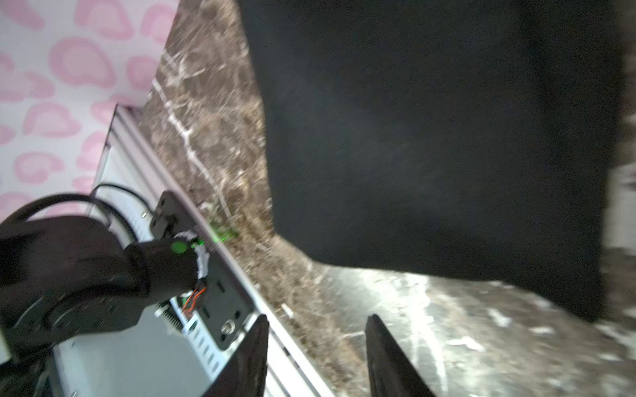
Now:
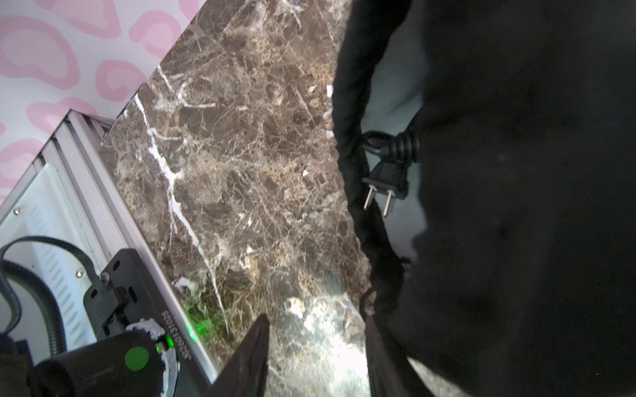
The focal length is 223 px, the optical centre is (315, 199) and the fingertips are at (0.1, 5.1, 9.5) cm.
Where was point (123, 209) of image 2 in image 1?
[161, 167]
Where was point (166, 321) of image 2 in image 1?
[197, 231]
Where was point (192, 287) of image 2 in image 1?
[210, 207]
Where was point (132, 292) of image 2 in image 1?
[175, 217]
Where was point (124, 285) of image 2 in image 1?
[169, 213]
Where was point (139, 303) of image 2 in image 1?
[180, 223]
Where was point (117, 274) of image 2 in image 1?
[164, 207]
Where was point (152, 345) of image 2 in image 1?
[189, 243]
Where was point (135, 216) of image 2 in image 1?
[169, 169]
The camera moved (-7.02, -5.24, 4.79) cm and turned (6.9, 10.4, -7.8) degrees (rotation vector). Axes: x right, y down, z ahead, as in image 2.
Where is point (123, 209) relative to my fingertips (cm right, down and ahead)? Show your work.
Match in image 1: (161, 167)
Lens distortion: small
Without the rotation = (161, 167) rotated by (-6.9, -10.4, 7.8) degrees = (101, 165)
Disparity in y = 165 - 209 = -44 px
Pixels from centre = 165 - 199 = -34 px
Depth = (focal length * move down - pixels from centre * move ahead) / disparity = (223 * (-5.24) - (-34) * 4.79) / (-44) = (-1168.52 - (-162.86)) / (-44) = -1005.66 / (-44) = 22.9 cm
Right of the camera = (x - centre x) * depth / focal length = (123 - 315) * 22.9 / 223 = -19.7 cm
Down from the camera = (y - centre y) * depth / focal length = (209 - 199) * 22.9 / 223 = 1.0 cm
From the fingertips = (right, down, depth) - fingertips = (-19.7, 1.0, 22.9) - (0.1, 5.1, 9.5) = (-19.8, -4.1, 13.4) cm
Between the fingers? no
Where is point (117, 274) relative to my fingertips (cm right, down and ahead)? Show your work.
Match in image 1: (164, 207)
Lens distortion: small, but non-square pixels can throw off triangulation
Depth by eye ~ 20.8 cm
Right of the camera ~ -18.5 cm
Down from the camera ~ 6.6 cm
From the fingertips = (right, down, depth) - fingertips = (-18.5, 6.6, 20.8) - (0.1, 5.1, 9.5) = (-18.6, 1.5, 11.3) cm
Between the fingers? no
